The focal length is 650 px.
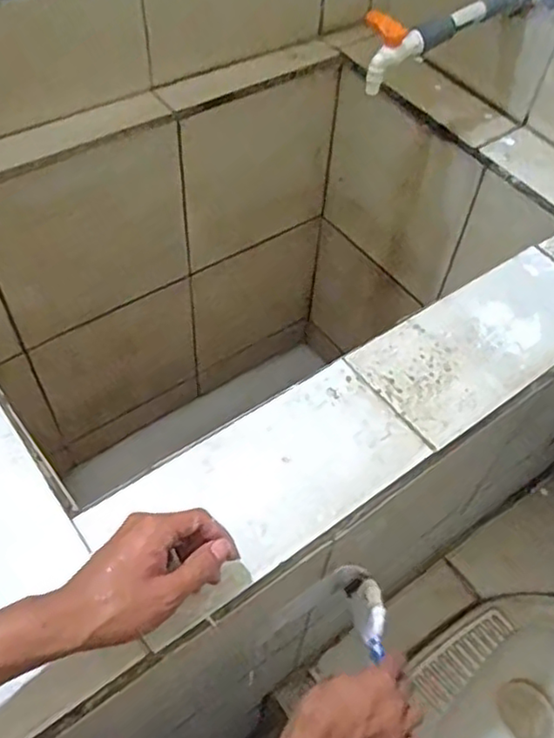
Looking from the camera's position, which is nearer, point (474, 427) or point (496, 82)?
point (474, 427)

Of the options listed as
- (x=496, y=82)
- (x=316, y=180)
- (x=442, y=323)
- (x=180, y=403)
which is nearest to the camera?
(x=442, y=323)

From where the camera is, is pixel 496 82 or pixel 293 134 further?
pixel 293 134

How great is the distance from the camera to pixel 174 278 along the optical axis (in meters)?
1.140

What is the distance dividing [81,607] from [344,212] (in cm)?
104.1

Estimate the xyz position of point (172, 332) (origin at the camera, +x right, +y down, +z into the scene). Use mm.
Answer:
(-203, -70, 1269)

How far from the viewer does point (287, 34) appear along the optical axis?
1.039 meters

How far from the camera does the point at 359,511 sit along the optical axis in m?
0.572

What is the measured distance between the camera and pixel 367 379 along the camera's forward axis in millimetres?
653

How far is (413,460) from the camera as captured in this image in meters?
0.602

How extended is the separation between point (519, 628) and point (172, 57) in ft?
3.331

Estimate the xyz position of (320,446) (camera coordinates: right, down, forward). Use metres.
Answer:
(0.041, 0.073, 0.606)

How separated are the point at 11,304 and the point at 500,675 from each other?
3.126 ft

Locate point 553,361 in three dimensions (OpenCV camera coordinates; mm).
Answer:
(293, -8, 683)

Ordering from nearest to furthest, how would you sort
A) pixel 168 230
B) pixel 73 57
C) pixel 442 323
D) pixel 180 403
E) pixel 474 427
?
1. pixel 474 427
2. pixel 442 323
3. pixel 73 57
4. pixel 168 230
5. pixel 180 403

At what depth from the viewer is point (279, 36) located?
103.4cm

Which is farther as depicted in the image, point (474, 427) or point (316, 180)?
point (316, 180)

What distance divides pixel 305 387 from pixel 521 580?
67.1cm

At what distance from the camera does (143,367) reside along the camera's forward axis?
51.17 inches

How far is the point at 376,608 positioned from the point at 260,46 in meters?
0.845

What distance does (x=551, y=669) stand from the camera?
110.6 centimetres

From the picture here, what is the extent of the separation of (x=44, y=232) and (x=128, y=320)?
0.262m

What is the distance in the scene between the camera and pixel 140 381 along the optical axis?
1.330 meters
